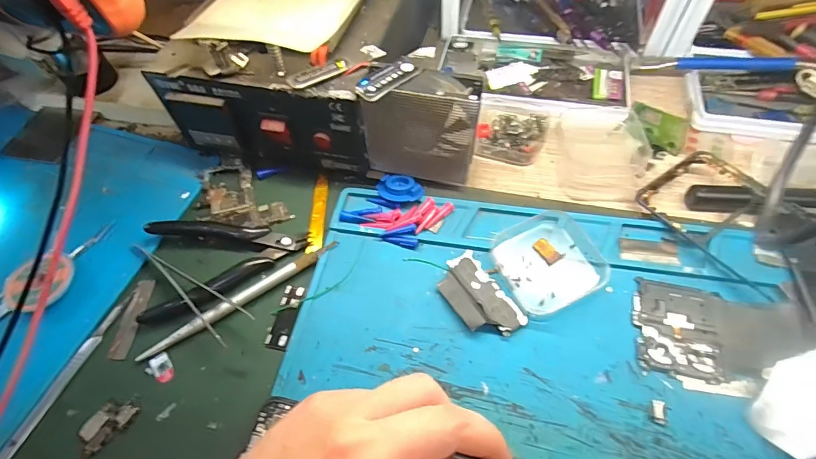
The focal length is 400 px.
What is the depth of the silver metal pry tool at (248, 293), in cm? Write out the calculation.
Opposite edges: (134, 361), (337, 242)
Real size across the line of sight ≈ 16.2 cm
Size in the image = √((337 - 134)² + (361 - 242)²) = 235 px
Depth = focal length · real size / size in the image = 400 · 16.2 / 235 = 27.6 cm
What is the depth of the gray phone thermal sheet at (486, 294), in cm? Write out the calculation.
Opposite edges: (447, 260), (510, 334)
Real size across the line of sight ≈ 6.4 cm
Size in the image = √((510 - 447)² + (334 - 260)²) = 97 px
Depth = focal length · real size / size in the image = 400 · 6.4 / 97 = 26.4 cm
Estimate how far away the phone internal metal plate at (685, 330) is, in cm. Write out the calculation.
Opposite edges: (636, 278), (726, 381)
Real size across the line of sight ≈ 8.4 cm
Size in the image = √((726 - 636)² + (381 - 278)²) = 137 px
Depth = focal length · real size / size in the image = 400 · 8.4 / 137 = 24.5 cm
